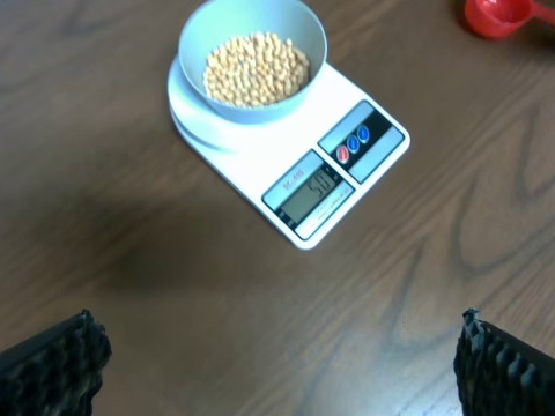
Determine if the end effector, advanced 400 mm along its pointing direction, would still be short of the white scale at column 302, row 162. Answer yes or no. no
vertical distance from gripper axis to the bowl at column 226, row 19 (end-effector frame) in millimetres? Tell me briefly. Shift 77 mm up to line up.
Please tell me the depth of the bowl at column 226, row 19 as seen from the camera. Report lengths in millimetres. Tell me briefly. Somewhere near 332 mm.
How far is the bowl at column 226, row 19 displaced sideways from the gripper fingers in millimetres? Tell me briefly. Best guess: 51 mm to the left.
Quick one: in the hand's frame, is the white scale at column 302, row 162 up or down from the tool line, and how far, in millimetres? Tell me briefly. You'd move 40 mm down.
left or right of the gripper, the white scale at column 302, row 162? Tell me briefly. For the white scale at column 302, row 162, it's right.
